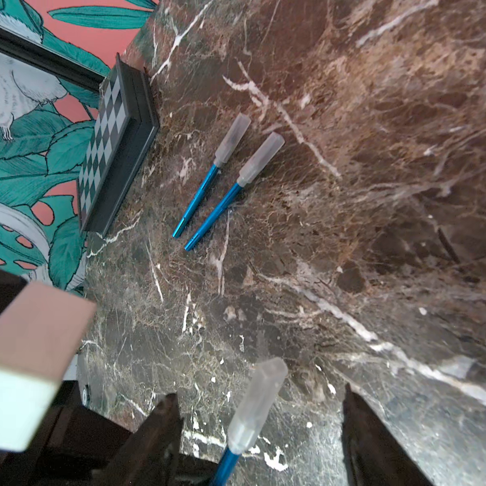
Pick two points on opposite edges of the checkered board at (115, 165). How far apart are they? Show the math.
Physical size ≈ 25.2 cm
Edges: (99, 232), (138, 70)
Size in the image = sqrt((138 - 99)^2 + (232 - 70)^2) = 167 px
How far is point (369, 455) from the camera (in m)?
0.070
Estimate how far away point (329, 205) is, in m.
0.169
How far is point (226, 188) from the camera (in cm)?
24.6
